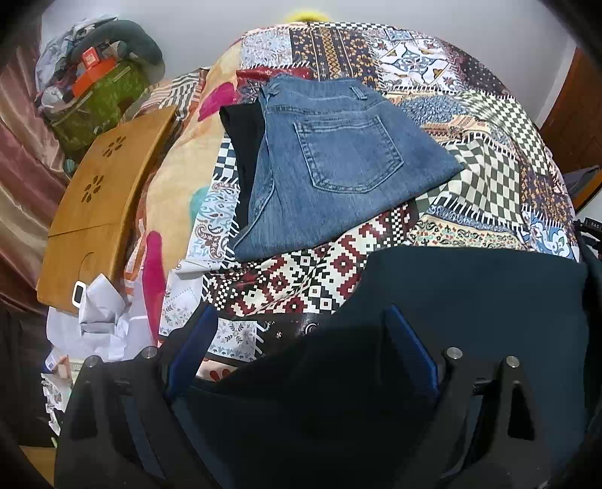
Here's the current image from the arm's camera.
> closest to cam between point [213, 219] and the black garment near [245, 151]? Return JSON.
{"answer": "point [213, 219]"}
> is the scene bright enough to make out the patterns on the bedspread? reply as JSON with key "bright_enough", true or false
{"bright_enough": true}
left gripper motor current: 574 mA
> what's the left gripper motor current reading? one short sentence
The left gripper motor current is 574 mA.
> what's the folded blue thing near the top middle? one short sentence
It's a folded pair of denim jeans.
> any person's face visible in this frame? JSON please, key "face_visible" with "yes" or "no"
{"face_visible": "no"}
